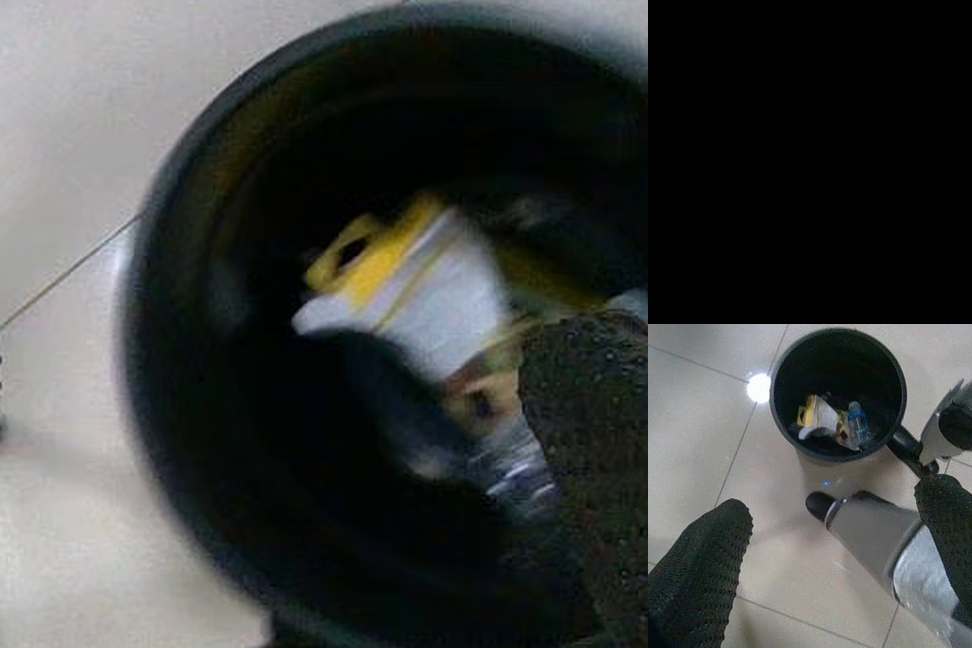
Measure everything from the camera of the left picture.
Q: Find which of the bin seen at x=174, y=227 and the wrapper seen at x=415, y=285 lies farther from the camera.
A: the wrapper
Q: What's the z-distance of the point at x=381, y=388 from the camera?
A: 0.491 meters
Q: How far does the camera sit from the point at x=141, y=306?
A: 0.330 meters
